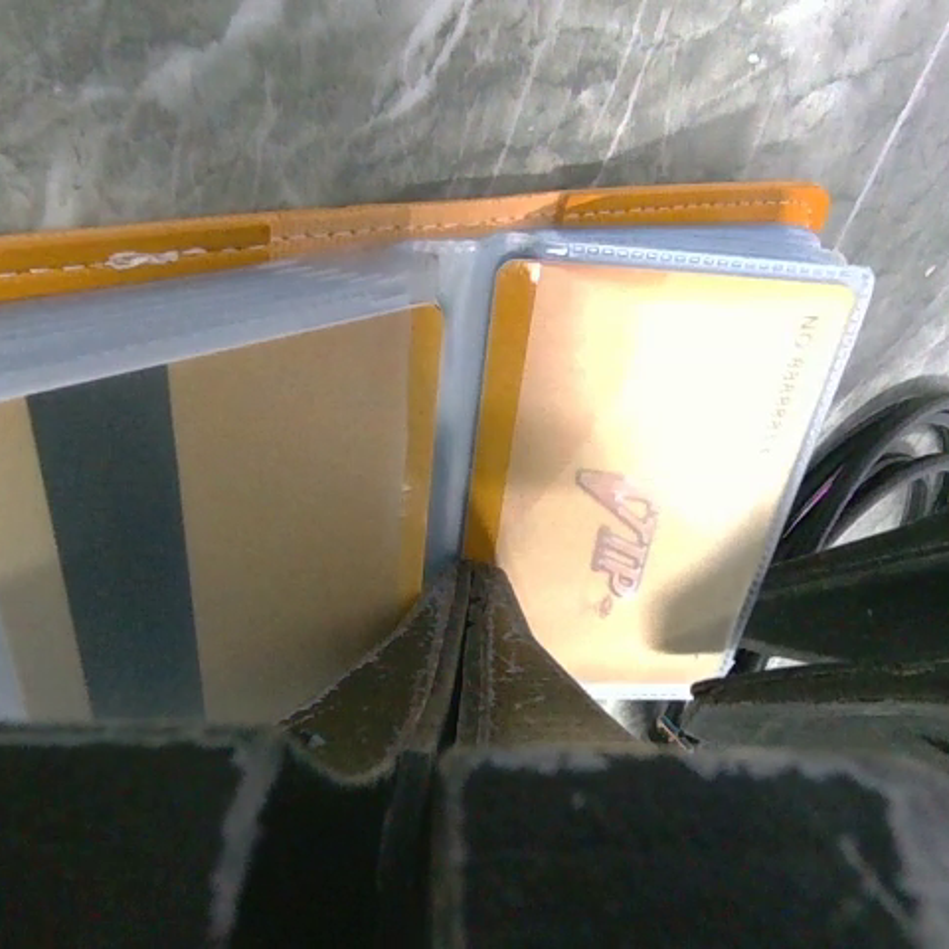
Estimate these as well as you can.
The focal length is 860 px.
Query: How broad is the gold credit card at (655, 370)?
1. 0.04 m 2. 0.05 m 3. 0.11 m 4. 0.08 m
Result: 2
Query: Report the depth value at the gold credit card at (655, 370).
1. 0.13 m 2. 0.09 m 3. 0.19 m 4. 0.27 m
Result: 1
